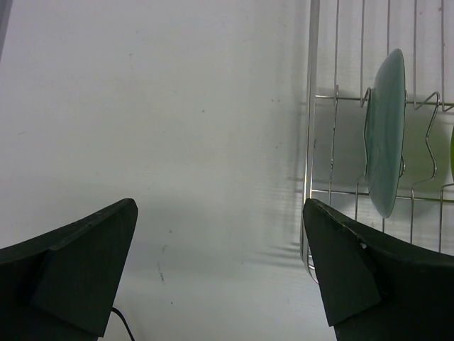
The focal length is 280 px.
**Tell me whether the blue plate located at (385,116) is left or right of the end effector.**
right

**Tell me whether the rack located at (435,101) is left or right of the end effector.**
right

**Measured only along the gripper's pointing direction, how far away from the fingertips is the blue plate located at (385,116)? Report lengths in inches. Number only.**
3.0

